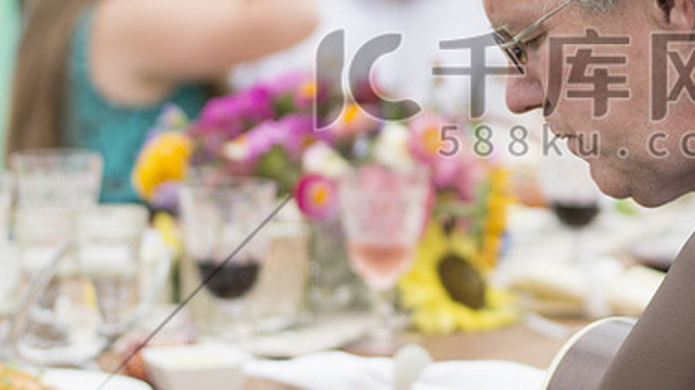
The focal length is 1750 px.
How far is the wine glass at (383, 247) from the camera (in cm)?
245.7
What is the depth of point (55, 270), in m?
2.305
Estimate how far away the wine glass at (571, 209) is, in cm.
292.4
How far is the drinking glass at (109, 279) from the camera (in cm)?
229.7
